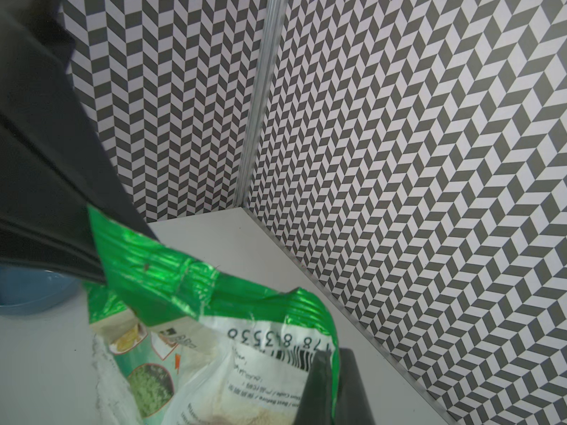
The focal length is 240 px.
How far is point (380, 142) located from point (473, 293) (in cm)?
31.3

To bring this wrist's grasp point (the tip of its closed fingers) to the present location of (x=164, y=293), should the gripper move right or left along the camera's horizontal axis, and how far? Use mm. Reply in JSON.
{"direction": "left", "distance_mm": 55}

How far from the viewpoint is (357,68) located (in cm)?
47.3

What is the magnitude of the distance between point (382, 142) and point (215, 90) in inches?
16.28

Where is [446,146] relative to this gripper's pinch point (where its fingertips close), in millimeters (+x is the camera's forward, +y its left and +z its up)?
(287, -263, 160)

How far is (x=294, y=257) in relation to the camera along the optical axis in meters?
0.713

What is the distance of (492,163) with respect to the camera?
336 mm

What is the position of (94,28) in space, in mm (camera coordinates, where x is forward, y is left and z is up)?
(437, 300, 277)

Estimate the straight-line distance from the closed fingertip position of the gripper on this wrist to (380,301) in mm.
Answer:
498

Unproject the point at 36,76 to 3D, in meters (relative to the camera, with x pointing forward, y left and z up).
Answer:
(0.077, 0.068, 0.035)

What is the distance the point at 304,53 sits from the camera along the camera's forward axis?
560 mm

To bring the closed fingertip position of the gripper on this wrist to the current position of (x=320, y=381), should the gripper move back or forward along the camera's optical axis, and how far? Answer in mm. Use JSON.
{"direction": "back", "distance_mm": 22}

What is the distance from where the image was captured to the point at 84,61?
0.451 m

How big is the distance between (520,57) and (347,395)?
0.458m

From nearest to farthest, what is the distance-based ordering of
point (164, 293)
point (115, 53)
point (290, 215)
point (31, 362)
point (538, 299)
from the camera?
point (164, 293)
point (538, 299)
point (31, 362)
point (115, 53)
point (290, 215)

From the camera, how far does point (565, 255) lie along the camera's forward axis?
28.8 cm

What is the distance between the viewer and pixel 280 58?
2.013 feet

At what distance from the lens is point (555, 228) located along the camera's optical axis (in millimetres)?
292

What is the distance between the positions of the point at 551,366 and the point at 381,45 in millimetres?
584

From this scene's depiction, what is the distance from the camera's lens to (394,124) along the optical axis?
0.435 metres

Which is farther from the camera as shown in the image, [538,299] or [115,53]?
[115,53]

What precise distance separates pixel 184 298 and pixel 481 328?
52.2 cm

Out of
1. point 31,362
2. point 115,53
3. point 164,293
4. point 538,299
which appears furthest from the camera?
point 115,53

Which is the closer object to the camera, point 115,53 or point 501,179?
point 501,179

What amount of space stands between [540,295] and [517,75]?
1.016 feet

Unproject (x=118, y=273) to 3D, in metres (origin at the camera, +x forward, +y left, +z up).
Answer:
(0.082, 0.051, -0.018)

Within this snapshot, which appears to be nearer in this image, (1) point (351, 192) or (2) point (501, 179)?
(2) point (501, 179)
